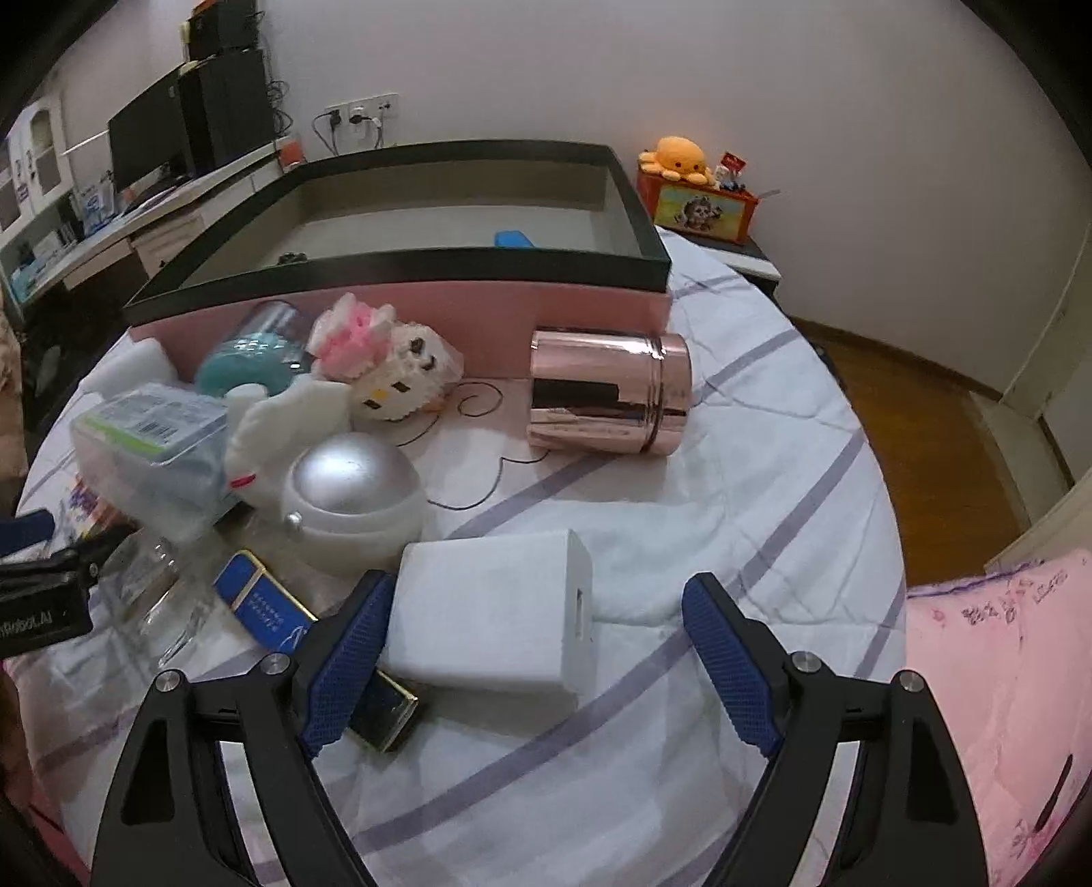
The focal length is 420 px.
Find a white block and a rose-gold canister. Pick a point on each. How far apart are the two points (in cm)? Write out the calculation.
White block: pixel (495, 611), depth ~ 9.3 cm
Rose-gold canister: pixel (612, 392), depth ~ 12.7 cm
Difference across the image ~ 6.5 cm
Depth difference = 12.7 - 9.3 = 3.4 cm
Distance = sqrt(difference across the image**2 + depth difference**2) = sqrt(6.5**2 + 3.4**2) = 7.3 cm
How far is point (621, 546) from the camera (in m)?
0.128
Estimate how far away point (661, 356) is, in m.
0.127
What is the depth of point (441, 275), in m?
0.136
